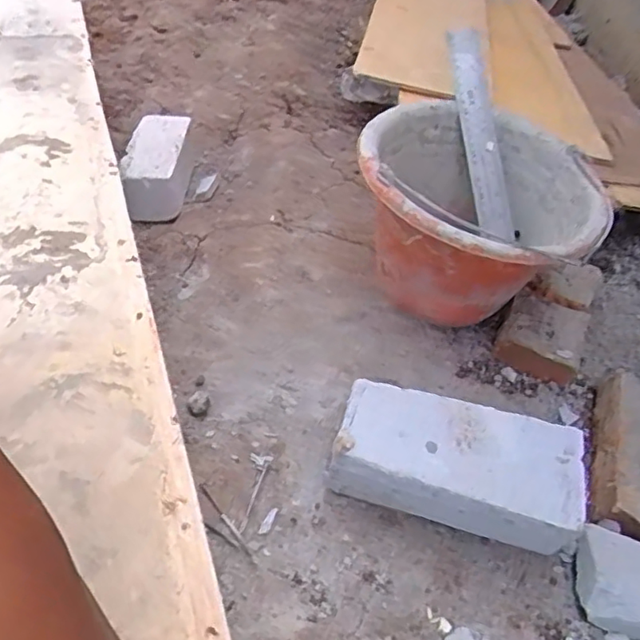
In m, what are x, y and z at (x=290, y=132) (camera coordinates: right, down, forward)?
(-0.048, -0.307, 0.999)

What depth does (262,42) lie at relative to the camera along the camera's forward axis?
4.204 feet

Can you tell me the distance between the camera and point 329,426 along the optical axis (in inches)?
23.17

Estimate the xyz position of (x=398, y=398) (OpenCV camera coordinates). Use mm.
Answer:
(67, 67, 519)

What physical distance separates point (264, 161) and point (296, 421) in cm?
50.7

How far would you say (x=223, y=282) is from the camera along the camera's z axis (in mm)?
713

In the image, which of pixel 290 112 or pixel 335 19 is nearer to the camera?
pixel 290 112

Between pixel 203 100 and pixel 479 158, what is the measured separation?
1.928ft

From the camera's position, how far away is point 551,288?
2.307ft

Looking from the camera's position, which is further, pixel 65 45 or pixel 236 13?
pixel 236 13

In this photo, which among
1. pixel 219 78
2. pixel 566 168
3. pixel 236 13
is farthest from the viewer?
pixel 236 13

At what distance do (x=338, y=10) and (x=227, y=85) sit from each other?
1.455 feet

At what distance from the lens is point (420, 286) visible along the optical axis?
2.081ft

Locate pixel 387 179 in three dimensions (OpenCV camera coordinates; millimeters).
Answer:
(62, -130, 563)

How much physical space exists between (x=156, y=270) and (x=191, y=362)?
0.157 m

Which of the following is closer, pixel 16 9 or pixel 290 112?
pixel 290 112

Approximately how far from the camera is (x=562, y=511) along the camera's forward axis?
1.551ft

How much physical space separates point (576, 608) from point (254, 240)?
52.2 centimetres

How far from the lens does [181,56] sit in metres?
1.241

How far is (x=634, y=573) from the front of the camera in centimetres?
50.0

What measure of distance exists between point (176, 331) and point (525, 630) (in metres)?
0.442

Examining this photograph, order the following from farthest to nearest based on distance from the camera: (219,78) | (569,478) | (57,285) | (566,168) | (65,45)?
(219,78) > (65,45) > (566,168) > (57,285) > (569,478)

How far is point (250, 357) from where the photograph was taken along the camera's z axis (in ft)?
2.128
